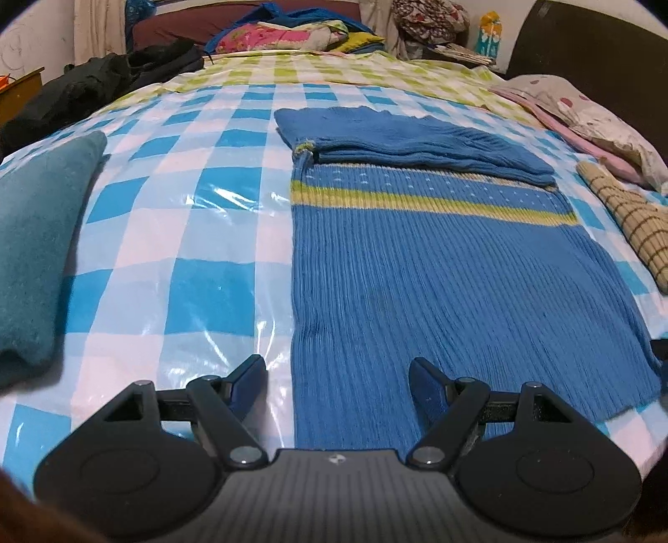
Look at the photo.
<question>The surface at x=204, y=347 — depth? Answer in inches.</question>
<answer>6.2 in</answer>
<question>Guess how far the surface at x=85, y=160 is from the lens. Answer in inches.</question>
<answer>8.9 in</answer>
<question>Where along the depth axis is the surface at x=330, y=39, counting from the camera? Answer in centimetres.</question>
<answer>133.5 cm</answer>
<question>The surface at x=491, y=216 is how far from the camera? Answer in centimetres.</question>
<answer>26.0 cm</answer>
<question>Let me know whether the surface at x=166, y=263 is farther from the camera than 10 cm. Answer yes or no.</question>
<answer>Yes</answer>
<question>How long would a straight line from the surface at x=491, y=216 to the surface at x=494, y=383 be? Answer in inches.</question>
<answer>6.8 in</answer>
